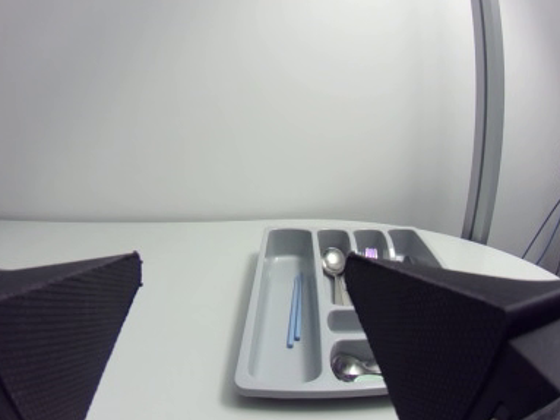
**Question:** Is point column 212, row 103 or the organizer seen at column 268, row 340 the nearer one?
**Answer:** The organizer seen at column 268, row 340

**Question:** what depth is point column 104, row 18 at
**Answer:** 61.0 cm

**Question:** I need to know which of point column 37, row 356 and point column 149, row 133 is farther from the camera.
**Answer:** Point column 149, row 133

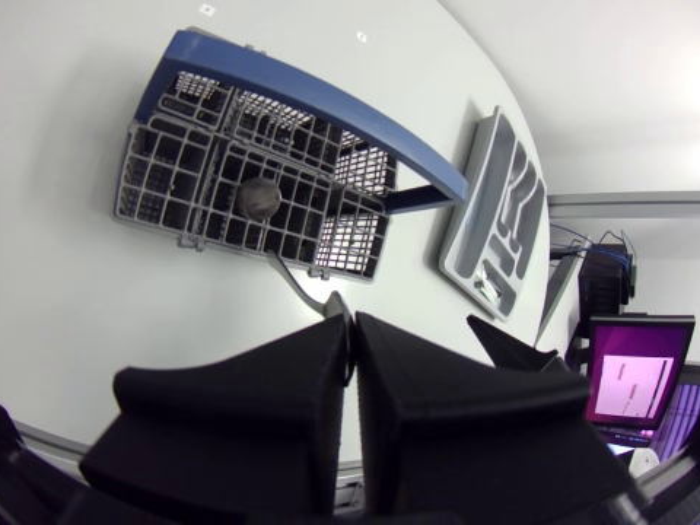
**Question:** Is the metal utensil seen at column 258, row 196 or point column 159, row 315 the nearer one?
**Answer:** The metal utensil seen at column 258, row 196

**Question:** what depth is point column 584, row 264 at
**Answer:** 114.7 cm

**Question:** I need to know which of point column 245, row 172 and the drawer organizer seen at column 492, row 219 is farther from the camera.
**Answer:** The drawer organizer seen at column 492, row 219

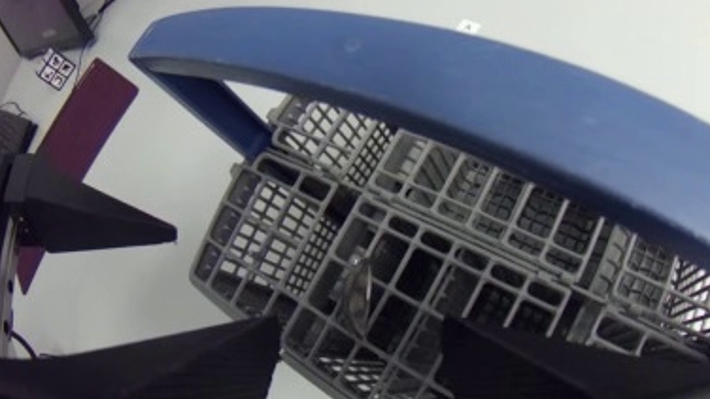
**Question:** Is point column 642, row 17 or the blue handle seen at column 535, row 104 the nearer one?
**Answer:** The blue handle seen at column 535, row 104

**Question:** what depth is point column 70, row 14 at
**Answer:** 61.5 cm

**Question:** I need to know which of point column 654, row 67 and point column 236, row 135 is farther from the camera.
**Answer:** Point column 654, row 67

